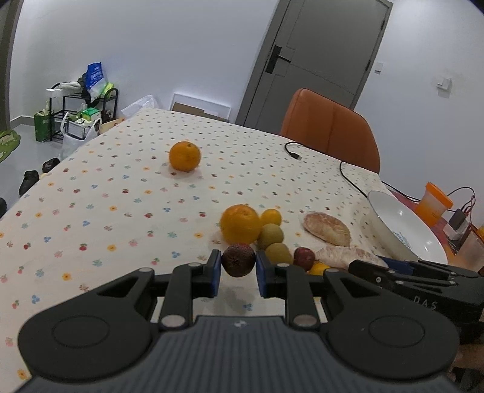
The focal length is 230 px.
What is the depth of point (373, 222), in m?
0.306
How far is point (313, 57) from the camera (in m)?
1.385
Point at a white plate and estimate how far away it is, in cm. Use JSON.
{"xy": [405, 236], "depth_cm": 34.6}
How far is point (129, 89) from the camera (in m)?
1.465
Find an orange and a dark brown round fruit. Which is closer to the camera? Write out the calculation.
Orange: pixel (184, 156), depth ≈ 27.4 cm
Dark brown round fruit: pixel (239, 257), depth ≈ 14.3 cm
Depths: 14.3 < 27.4
Closer to the camera: dark brown round fruit
